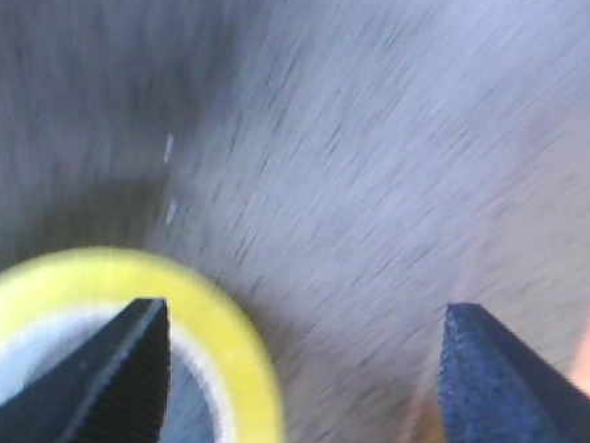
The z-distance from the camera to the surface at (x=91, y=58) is 213 millimeters.
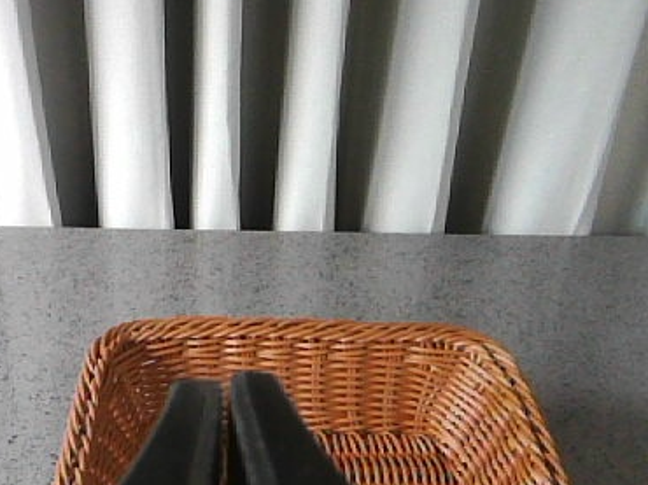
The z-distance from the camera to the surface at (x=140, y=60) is 638 millimeters.
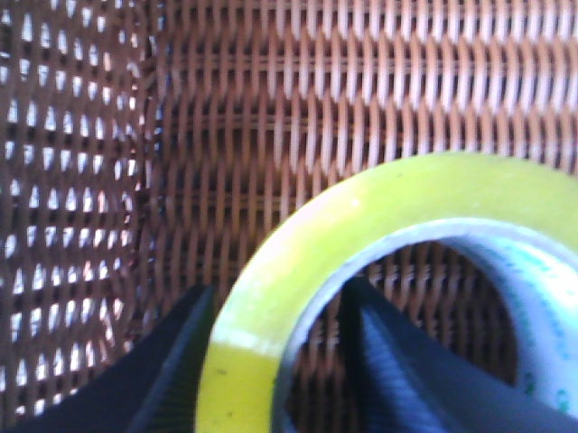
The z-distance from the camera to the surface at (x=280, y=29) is 159 millimeters.
